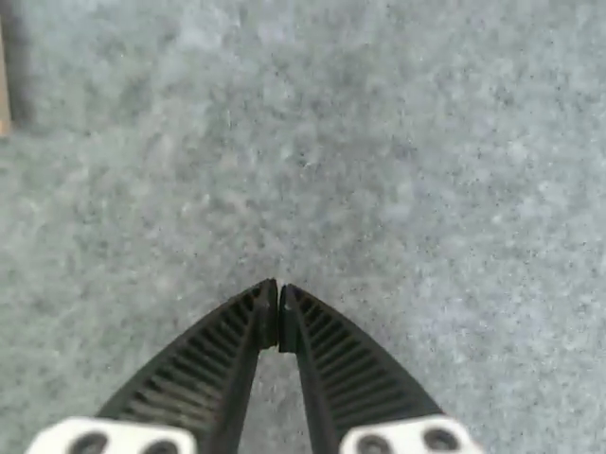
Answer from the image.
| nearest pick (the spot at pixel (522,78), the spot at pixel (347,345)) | spot at pixel (347,345) |
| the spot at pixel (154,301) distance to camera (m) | 0.129 |
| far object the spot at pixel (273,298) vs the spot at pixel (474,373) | spot at pixel (474,373) |
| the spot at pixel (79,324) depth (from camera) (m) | 0.123 |
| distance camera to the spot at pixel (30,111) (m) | 0.124 |
